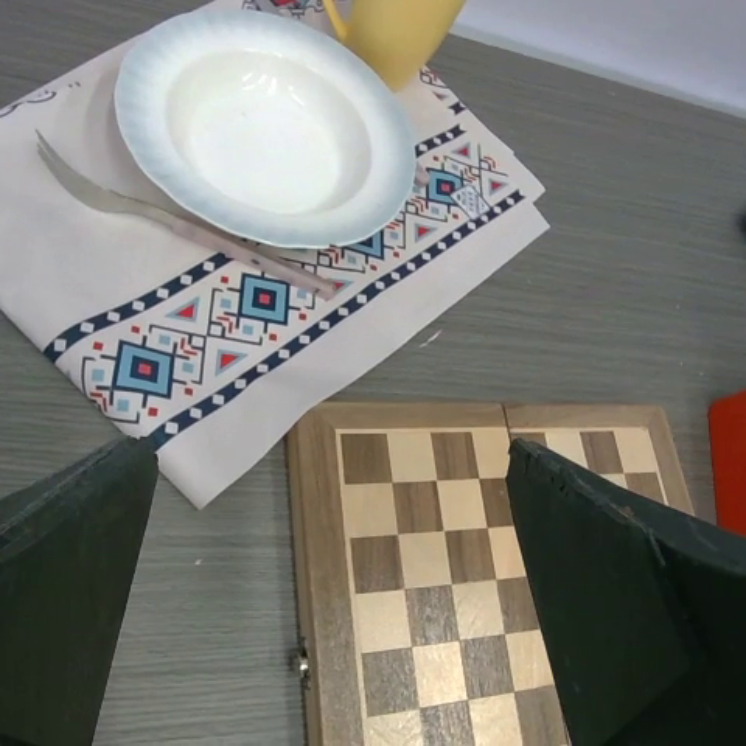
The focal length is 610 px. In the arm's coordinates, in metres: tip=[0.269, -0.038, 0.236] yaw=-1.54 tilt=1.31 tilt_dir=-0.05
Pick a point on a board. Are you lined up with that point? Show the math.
Board: at (423, 651)
Going straight down, the gripper lands at: (215, 562)
Error right in the image ≈ 0.114 m
Error up in the image ≈ -0.047 m
Image right, in the arm's axes = (cos(yaw), sin(yaw)) = (cos(-1.54), sin(-1.54)) = (0.031, -1.000)
Image up, in the arm's axes = (-sin(yaw), cos(yaw)) = (1.000, 0.031)
Move = error right × image right + error up × image up = 0.114 × (0.031, -1.000) + (-0.047) × (1.000, 0.031) = (-0.043, -0.115) m
Goal = tip + move = (0.269, -0.038) + (-0.043, -0.115) = (0.226, -0.153) m
Distance to move = √((-0.043)² + (-0.115)²) = 0.123 m
Lined up (within 0.02 m)? 0.123 ≥ 0.02, so no
